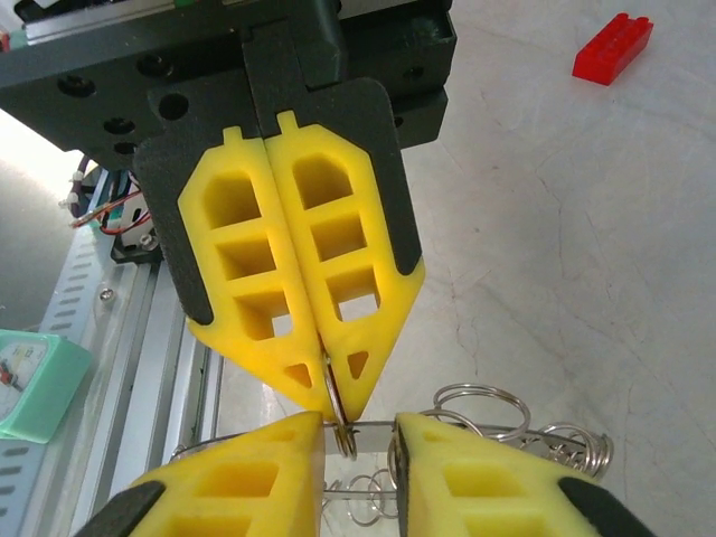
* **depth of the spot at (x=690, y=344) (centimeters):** 23.2
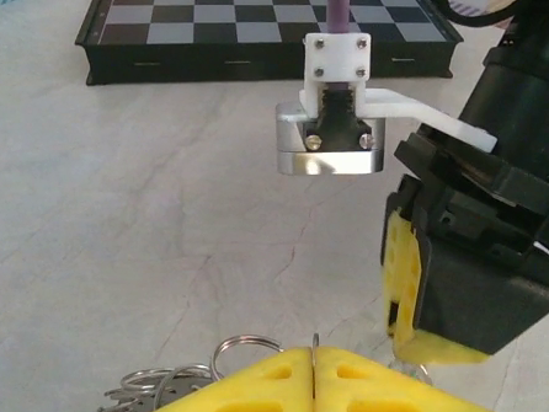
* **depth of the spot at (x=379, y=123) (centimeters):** 17.1
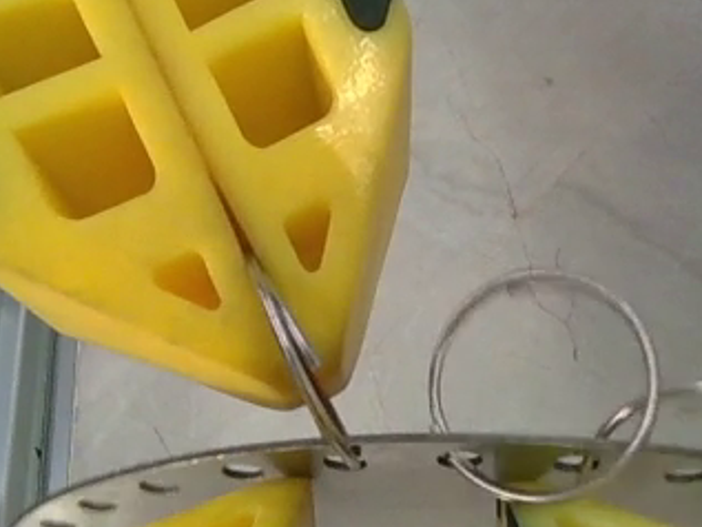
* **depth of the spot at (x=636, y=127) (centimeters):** 26.6
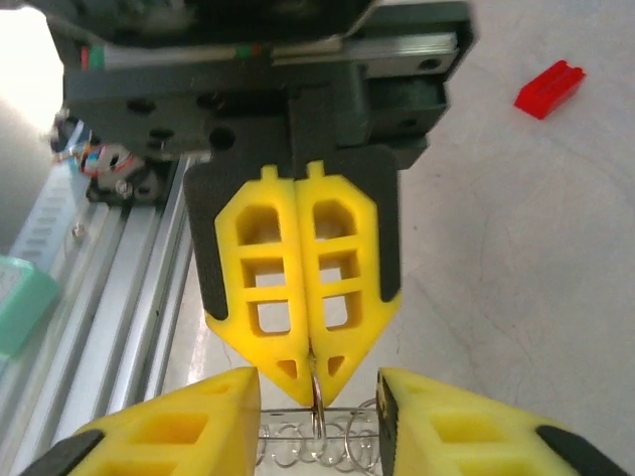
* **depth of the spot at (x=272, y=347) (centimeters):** 10.0
